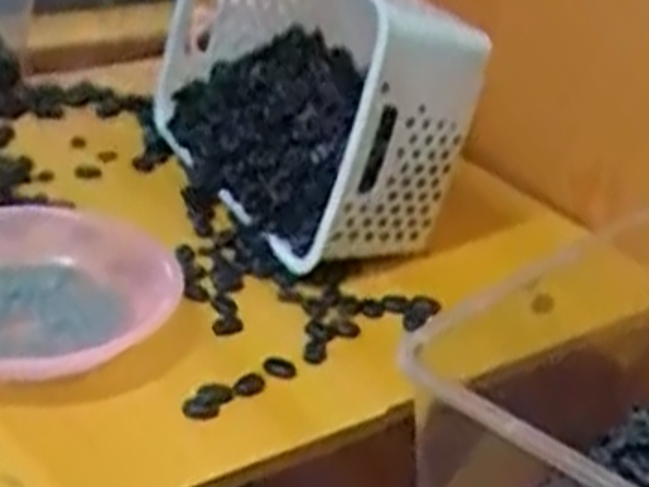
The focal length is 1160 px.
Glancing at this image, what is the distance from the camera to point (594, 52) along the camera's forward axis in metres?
1.130

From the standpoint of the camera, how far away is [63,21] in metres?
1.179

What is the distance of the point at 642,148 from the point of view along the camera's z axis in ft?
3.903

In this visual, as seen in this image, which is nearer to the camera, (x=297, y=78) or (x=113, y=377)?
(x=113, y=377)

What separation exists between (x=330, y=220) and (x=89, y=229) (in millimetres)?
174

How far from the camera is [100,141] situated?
1.017m

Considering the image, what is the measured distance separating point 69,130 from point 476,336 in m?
0.426

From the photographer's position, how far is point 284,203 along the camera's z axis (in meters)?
0.876

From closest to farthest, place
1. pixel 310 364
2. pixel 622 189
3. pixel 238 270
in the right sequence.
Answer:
pixel 310 364
pixel 238 270
pixel 622 189

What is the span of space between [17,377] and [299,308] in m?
0.205

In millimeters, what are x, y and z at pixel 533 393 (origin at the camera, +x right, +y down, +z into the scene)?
(148, 106, 816)

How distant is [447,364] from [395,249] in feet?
0.383

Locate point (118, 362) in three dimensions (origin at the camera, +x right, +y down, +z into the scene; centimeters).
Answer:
(-12.9, 7.5, 73.0)

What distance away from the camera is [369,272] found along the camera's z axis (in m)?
0.836

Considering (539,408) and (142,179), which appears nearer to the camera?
(539,408)

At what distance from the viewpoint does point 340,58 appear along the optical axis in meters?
0.934

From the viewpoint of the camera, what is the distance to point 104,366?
2.369 ft

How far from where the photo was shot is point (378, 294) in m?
0.827

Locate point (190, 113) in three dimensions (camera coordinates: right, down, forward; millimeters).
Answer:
(-111, -108, 970)

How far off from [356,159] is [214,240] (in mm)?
152

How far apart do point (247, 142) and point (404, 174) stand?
164mm

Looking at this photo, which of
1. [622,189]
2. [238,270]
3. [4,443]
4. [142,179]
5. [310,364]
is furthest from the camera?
[622,189]

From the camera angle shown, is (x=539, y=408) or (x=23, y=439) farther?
(x=539, y=408)
